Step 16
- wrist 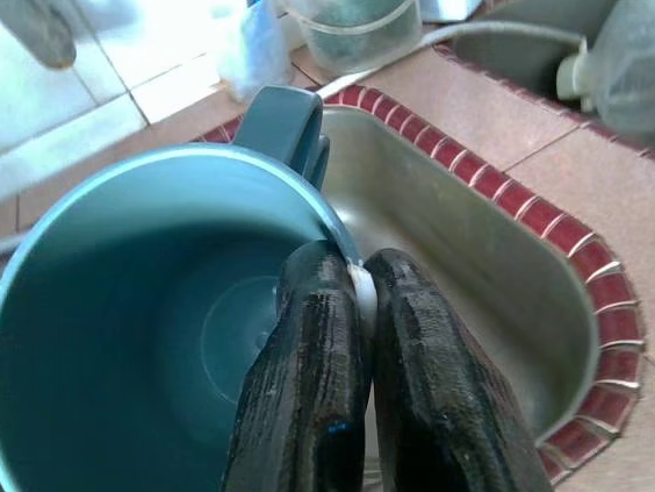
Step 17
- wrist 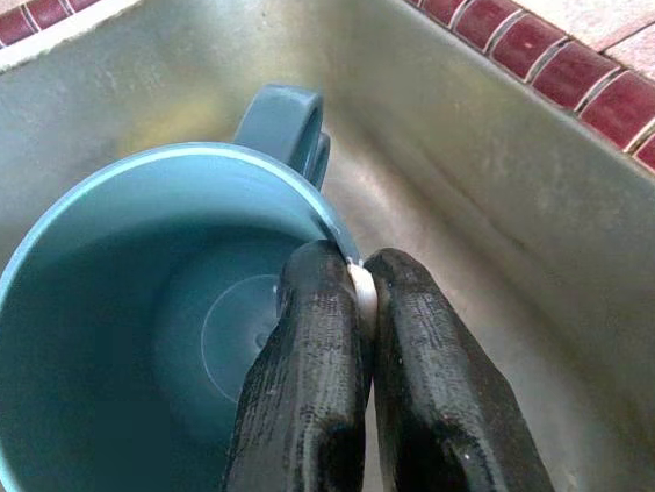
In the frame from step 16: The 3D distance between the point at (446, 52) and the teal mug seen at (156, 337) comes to 363 mm.
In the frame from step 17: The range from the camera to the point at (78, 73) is 237 mm.
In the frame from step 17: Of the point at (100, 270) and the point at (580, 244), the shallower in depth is the point at (100, 270).
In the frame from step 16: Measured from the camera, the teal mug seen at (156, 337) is 122 mm away.
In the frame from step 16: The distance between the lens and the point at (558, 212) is 259 mm.
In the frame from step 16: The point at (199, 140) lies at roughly 400 mm from the camera.
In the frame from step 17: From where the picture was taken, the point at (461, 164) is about 216 mm away.
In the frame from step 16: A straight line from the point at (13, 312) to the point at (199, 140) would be 345 mm long.
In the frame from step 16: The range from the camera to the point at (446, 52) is 395 mm.
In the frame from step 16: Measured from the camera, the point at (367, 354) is 71 mm away.
